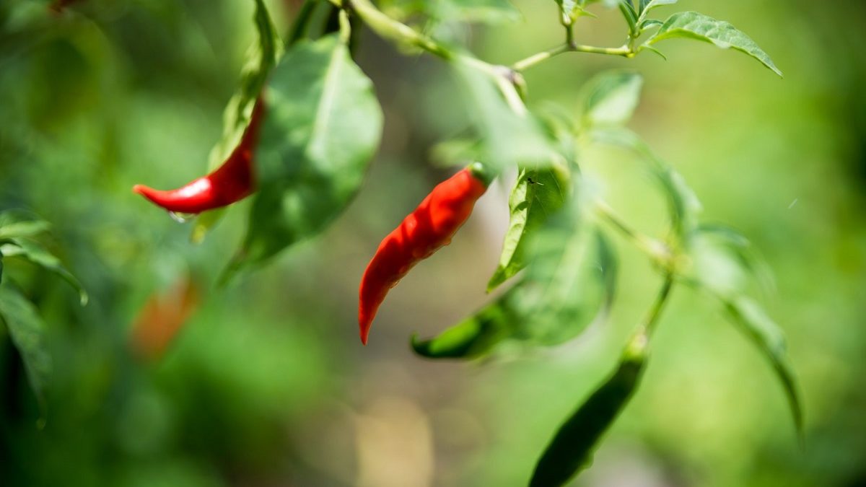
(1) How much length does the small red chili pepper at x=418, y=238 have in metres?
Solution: about 0.048 metres
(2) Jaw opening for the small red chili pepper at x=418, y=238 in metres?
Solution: about 0.011 metres
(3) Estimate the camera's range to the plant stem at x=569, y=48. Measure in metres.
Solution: about 0.262 metres
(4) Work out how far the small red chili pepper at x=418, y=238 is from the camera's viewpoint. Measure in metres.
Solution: about 0.267 metres
